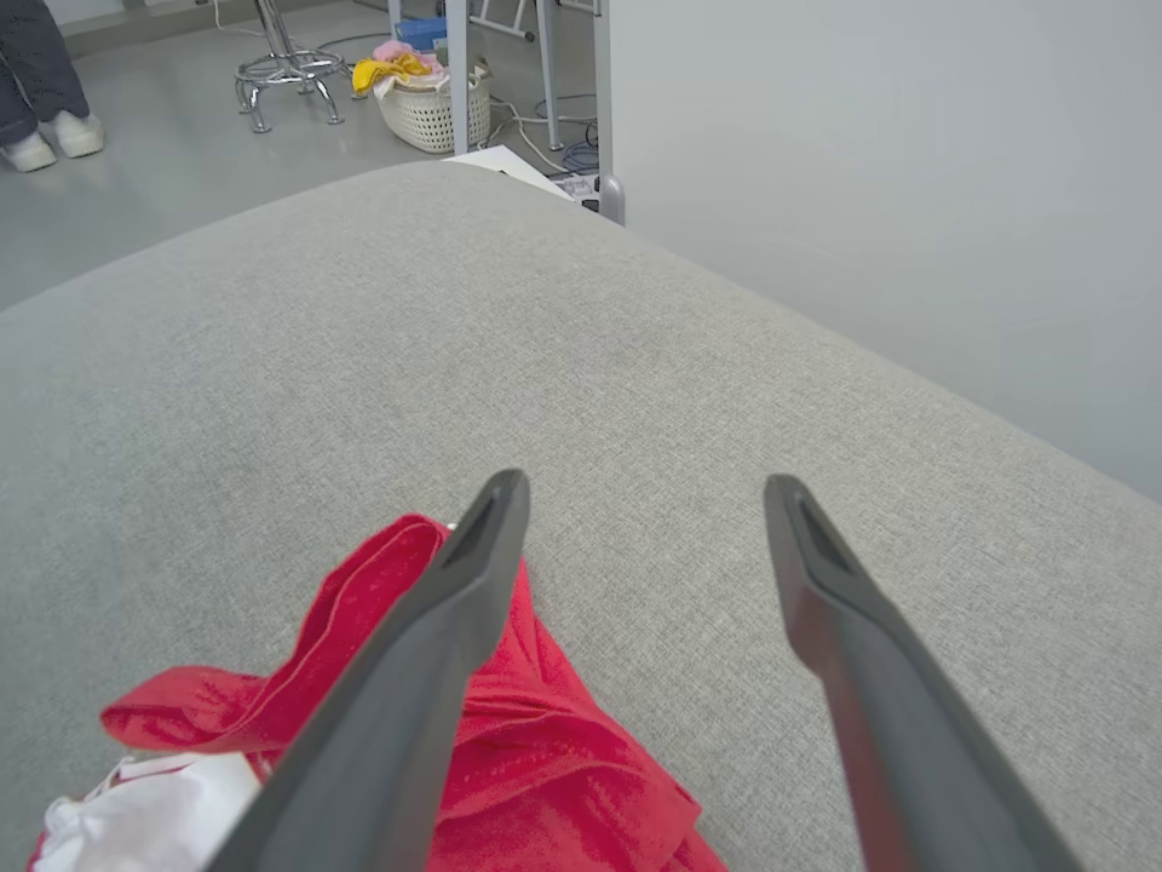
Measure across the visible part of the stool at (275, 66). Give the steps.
Actual span ≈ 28.8 cm
Endpoints: (240, 65), (338, 69)
Span in pixels = √((338 − 240)² + (69 − 65)²) = 98 px
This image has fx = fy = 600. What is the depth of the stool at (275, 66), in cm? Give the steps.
Distance from the camera = focal length × actual span / span in pixels = 600 × 28.8 / 98 = 176.3 cm
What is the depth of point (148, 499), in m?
0.28
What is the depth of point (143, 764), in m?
0.19
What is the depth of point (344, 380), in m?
0.33
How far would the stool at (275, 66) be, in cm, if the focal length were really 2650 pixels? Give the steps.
Distance from the camera = focal length × actual span / span in pixels = 2650 × 28.8 / 98 = 778.8 cm
